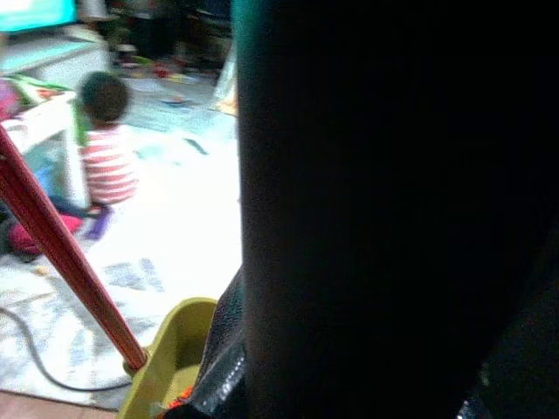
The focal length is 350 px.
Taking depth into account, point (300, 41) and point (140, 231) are one hundred twenty-four centimetres apart.
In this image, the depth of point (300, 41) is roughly six centimetres.
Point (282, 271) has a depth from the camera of seven centimetres.
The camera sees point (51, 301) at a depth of ninety-four centimetres.
